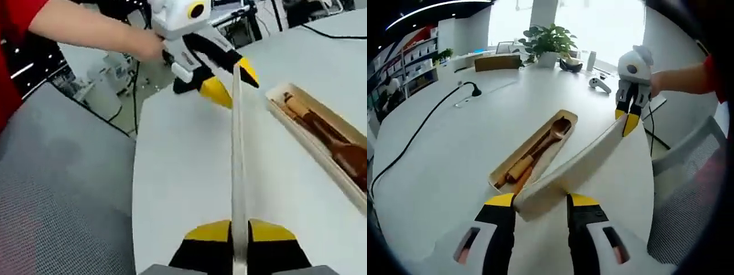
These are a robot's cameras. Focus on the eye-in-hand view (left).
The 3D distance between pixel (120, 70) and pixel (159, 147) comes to 163.0 inches.
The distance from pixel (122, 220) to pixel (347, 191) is 13.1 inches.
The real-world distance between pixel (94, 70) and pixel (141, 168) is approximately 158.9 inches.
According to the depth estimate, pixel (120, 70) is 157.0 inches from the camera.
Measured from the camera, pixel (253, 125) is 11.0 inches away.
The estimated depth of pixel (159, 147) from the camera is 15.2 inches.
